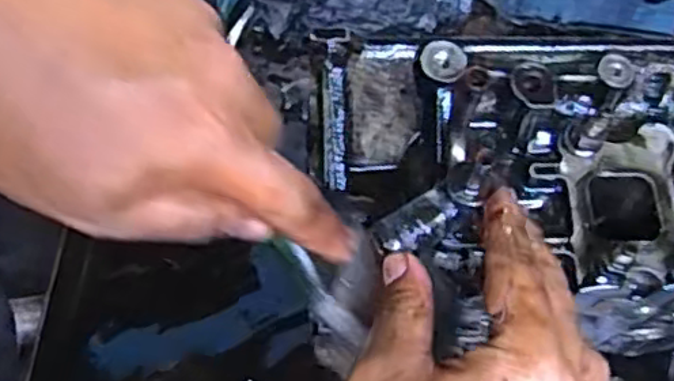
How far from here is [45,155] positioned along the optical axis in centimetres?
23.8

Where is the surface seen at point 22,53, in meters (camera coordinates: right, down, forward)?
(-0.090, -0.039, 0.235)

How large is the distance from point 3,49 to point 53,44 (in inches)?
0.54

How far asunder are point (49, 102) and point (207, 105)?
4.6 cm

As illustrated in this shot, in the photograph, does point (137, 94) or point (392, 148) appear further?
point (392, 148)

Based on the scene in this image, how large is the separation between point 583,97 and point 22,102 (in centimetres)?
25.1

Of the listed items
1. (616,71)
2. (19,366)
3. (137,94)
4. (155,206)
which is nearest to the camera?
(137,94)

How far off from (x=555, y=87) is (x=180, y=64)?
182 mm

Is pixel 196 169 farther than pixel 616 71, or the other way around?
pixel 616 71

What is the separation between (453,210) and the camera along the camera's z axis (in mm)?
321

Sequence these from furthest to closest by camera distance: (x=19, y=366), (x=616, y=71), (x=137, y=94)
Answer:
(x=19, y=366) → (x=616, y=71) → (x=137, y=94)

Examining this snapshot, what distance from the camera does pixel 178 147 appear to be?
0.810ft

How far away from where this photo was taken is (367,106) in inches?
14.66

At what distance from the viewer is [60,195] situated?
0.823ft

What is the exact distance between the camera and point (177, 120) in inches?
9.69

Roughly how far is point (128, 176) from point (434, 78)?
0.161m

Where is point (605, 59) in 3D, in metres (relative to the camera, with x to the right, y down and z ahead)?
(0.124, -0.061, 0.364)

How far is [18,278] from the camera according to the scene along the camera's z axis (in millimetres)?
599

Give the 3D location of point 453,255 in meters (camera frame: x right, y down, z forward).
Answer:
(0.052, 0.029, 0.353)

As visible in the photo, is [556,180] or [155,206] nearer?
[155,206]

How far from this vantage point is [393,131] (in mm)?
379

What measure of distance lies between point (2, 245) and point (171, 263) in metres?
0.139

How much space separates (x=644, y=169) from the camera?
365 mm
